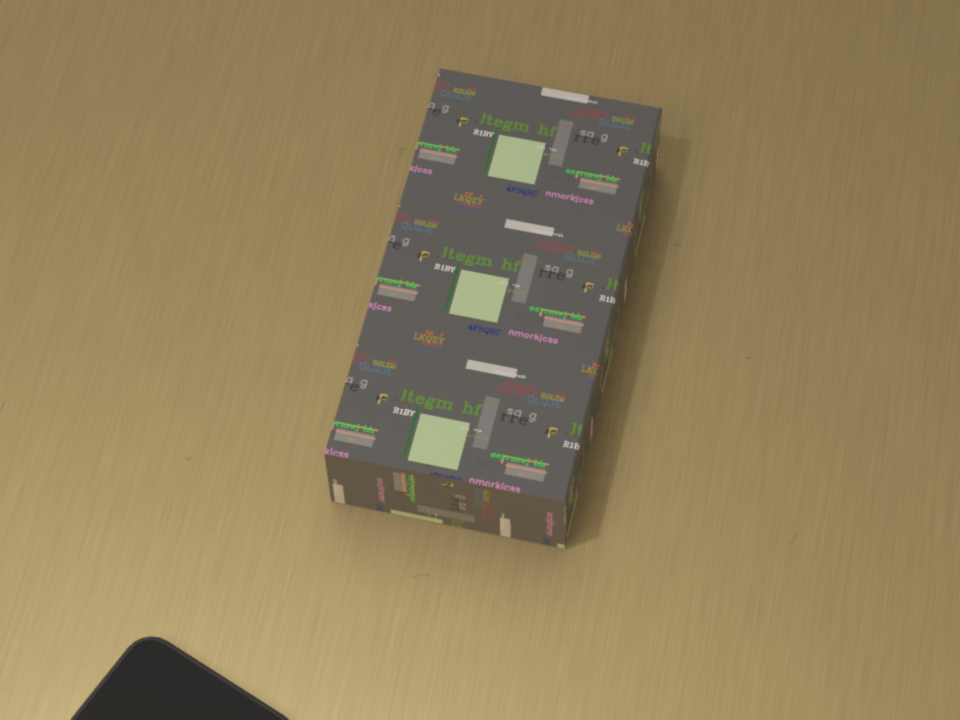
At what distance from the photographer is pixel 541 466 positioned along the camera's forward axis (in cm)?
91.1

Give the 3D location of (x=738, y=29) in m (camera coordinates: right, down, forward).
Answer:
(0.107, -0.136, 1.056)

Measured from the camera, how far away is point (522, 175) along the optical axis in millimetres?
974

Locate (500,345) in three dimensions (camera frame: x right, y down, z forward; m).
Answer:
(0.007, -0.005, 0.936)

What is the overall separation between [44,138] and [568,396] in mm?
256

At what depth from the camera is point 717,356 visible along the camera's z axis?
38.48 inches

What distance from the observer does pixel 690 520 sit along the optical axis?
94.2cm

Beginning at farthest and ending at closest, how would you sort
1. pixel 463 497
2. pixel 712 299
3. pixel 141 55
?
1. pixel 141 55
2. pixel 712 299
3. pixel 463 497

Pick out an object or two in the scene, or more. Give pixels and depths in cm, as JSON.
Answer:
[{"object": "box", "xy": [496, 309], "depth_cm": 94.4}]

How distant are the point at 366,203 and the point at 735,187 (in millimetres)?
147

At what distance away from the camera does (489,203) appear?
96.8cm

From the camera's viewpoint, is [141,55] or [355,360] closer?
[355,360]

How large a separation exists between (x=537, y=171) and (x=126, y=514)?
0.662 feet

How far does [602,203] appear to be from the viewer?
0.967 m

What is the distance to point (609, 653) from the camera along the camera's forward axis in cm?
91.6

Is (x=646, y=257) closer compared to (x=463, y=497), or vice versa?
(x=463, y=497)

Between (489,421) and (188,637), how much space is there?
0.133m

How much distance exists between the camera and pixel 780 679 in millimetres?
910
